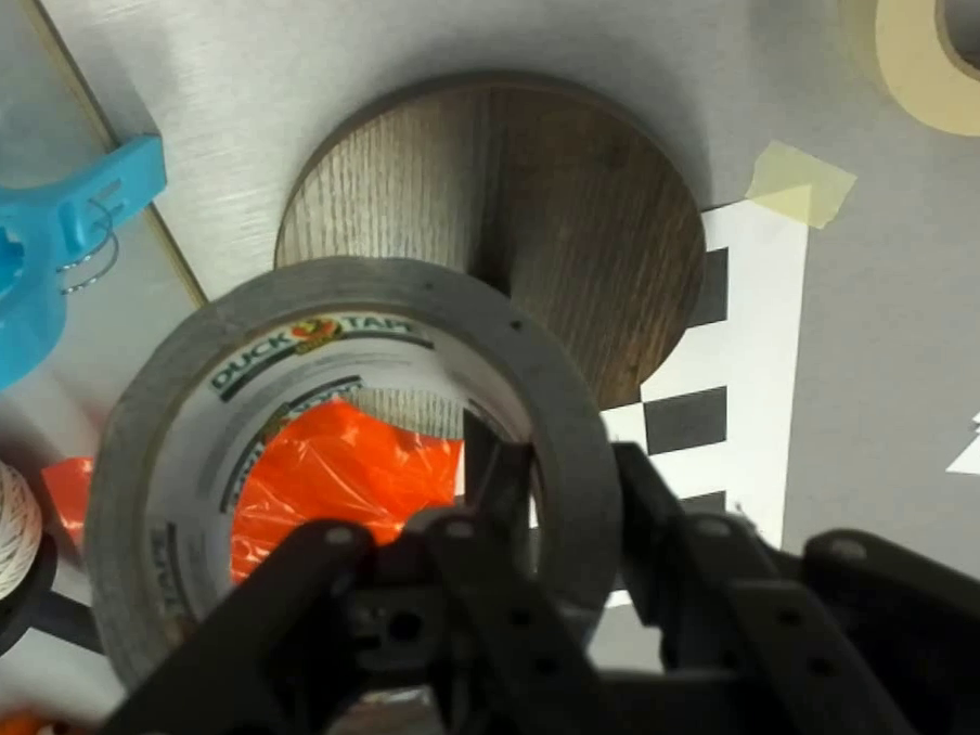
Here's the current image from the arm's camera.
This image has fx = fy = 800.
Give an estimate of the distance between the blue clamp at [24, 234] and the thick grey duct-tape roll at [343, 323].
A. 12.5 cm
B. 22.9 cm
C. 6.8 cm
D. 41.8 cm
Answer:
A. 12.5 cm
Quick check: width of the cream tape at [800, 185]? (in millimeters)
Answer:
24 mm
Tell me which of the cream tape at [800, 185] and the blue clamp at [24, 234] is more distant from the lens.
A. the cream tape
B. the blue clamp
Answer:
A. the cream tape
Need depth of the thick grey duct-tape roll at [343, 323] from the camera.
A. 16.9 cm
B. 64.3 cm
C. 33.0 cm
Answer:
A. 16.9 cm
